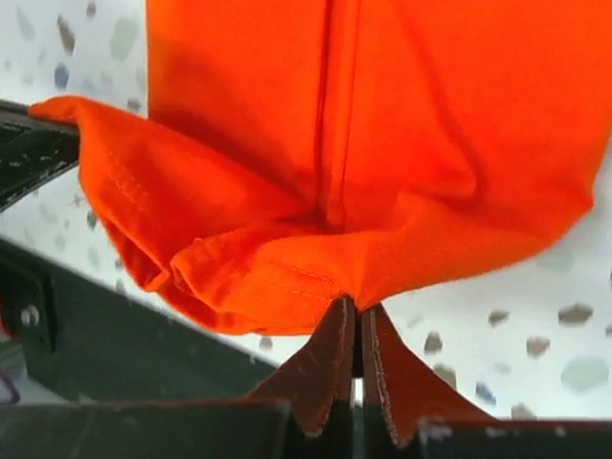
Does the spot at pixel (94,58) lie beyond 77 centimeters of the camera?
no
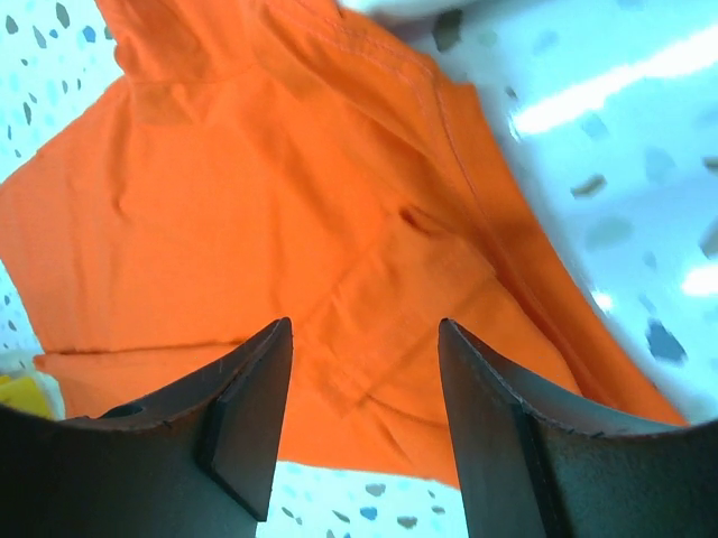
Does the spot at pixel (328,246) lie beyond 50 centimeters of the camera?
no
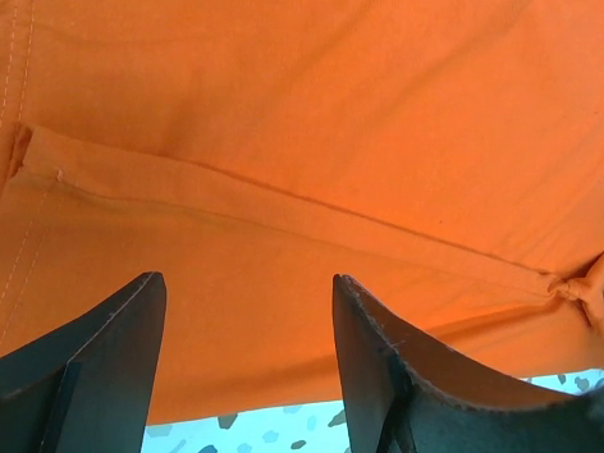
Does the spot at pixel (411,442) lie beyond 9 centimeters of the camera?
no
